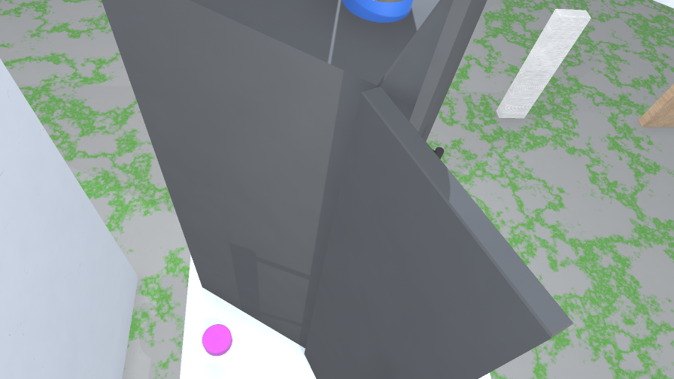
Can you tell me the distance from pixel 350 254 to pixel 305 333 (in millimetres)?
368

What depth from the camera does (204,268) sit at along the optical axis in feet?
2.314

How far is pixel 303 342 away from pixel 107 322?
800mm

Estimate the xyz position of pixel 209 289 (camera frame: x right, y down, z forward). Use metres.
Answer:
(-0.226, 0.178, 0.787)

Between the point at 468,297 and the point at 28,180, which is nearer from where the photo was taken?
the point at 468,297

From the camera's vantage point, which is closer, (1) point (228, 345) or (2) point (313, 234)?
(2) point (313, 234)

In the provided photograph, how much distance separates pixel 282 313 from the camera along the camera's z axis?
2.221ft

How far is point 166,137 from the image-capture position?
0.442 meters

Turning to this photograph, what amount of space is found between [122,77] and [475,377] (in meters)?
2.211

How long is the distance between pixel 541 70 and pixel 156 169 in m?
1.721

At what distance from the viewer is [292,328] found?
2.321 ft

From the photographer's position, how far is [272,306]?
0.676 m

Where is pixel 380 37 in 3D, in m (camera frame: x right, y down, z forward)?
(0.028, -0.100, 0.290)

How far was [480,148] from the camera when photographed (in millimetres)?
2091

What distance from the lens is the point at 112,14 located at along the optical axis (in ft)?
1.111

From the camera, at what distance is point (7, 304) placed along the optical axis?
778 millimetres

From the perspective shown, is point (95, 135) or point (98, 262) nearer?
point (98, 262)
